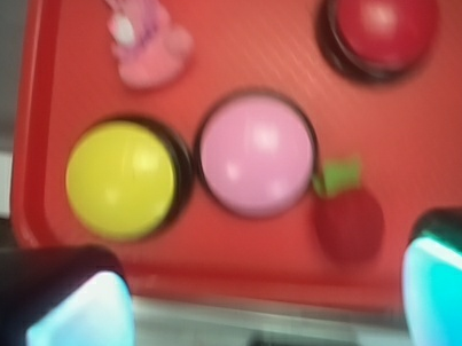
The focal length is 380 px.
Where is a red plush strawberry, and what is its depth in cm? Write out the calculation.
Position in the image: (349, 214)
Opposite edges: (331, 163), (361, 261)
Size in the image = sqrt((361 - 331)**2 + (261 - 163)**2) = 102 px
Physical size ~ 7.0 cm
Depth = focal length * physical size / size in the image = 380 * 7.0 / 102 = 26.1 cm
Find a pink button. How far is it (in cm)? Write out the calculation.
Position in the image: (257, 140)
Opposite edges: (256, 93), (256, 215)
Size in the image = 215 - 93 = 122 px
Physical size ~ 8.0 cm
Depth = focal length * physical size / size in the image = 380 * 8.0 / 122 = 24.9 cm
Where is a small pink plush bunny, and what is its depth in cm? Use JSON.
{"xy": [153, 47], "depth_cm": 24.4}
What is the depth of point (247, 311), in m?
0.262
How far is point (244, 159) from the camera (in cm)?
24.0
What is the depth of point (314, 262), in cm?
27.2
